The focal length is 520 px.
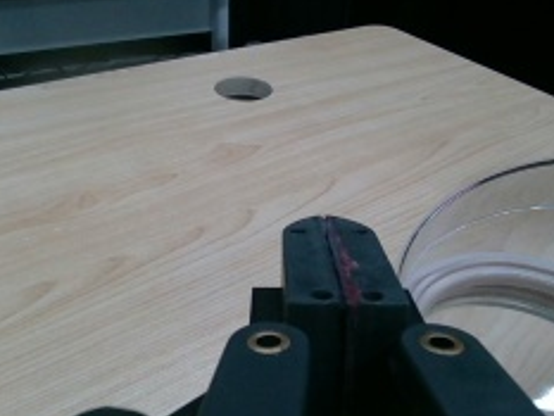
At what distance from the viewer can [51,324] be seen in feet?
0.758

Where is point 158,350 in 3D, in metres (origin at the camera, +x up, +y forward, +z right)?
(-0.063, 0.224, -0.052)

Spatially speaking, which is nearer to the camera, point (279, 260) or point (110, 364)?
point (110, 364)

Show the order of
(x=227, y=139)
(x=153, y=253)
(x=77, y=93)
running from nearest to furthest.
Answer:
(x=153, y=253), (x=227, y=139), (x=77, y=93)

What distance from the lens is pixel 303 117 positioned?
0.414 meters

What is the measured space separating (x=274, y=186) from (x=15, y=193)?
0.516 ft

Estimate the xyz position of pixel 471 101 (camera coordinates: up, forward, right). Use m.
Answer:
(0.095, 0.464, 0.173)

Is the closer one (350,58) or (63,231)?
(63,231)

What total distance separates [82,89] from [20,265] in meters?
0.211

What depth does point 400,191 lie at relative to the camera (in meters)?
0.339

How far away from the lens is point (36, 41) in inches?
58.40

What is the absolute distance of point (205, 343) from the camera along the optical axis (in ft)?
0.751

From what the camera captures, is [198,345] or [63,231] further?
[63,231]

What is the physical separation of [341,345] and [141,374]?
0.514 ft

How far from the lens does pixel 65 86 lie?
427 mm

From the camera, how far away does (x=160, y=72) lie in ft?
1.523

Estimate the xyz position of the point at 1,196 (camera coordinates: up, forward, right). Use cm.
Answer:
(0.7, 30.4, -16.3)

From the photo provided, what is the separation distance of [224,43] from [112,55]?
36.4cm

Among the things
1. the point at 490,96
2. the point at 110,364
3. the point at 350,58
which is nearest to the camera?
the point at 110,364

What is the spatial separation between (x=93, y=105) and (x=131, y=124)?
4.3 centimetres

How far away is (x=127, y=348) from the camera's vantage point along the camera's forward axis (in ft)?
0.734

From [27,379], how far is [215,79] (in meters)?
0.316

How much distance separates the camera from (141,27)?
161.5 centimetres
